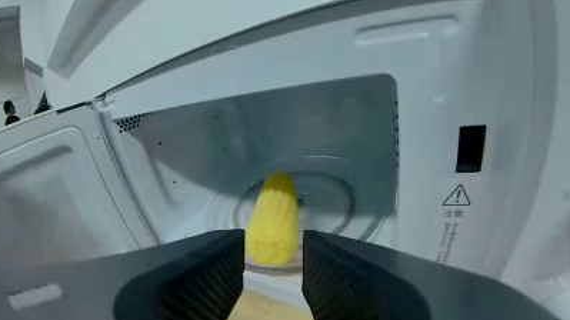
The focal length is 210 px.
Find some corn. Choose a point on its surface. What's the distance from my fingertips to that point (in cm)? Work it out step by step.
Where the fingertips would meet: pixel (261, 232), depth ≈ 10.7 cm
Corn: pixel (273, 216), depth ≈ 20.6 cm
Forward = object depth − fingertip depth = 20.6 − 10.7 = 9.9 cm
Right of the fingertips ≈ 0.6 cm
Down from the fingertips ≈ 3.2 cm
Straight-line distance = √(forward² + right² + down²) = √(9.9² + 0.6² + 3.2²) = 10.4 cm
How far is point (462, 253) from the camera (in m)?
0.09
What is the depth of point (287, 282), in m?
0.18
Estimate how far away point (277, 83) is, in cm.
10.7
